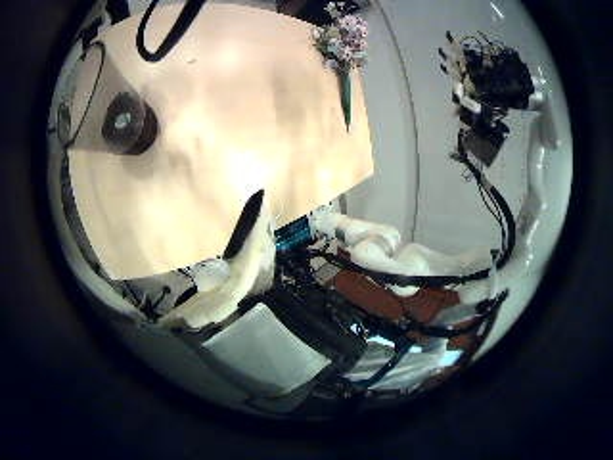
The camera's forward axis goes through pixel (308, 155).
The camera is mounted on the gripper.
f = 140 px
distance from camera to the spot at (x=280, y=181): 0.418 m
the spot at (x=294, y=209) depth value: 0.445 m
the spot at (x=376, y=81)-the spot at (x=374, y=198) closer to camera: the spot at (x=376, y=81)
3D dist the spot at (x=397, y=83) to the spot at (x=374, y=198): 0.998 m
